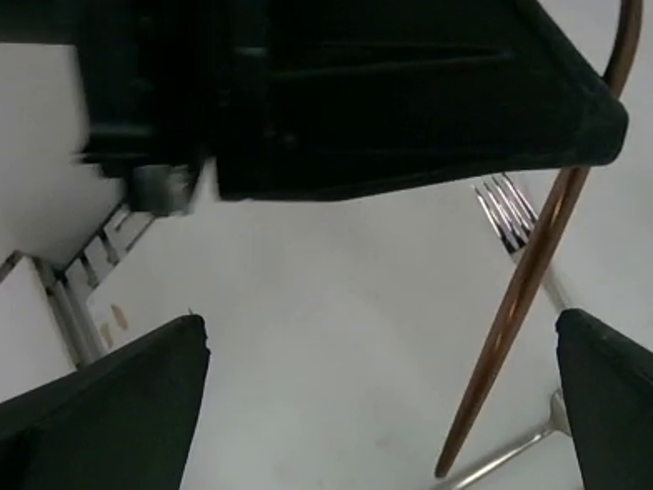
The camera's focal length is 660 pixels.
Which side edge of the image, right or left, would the silver utensil at (477, 470) reach first if pushed sideways along the shortest route out?
Answer:
Right.
As the wrist camera sees it, which direction, left or right, takes the gripper away from contact with the silver utensil at (477, 470)?
Answer:
Left.
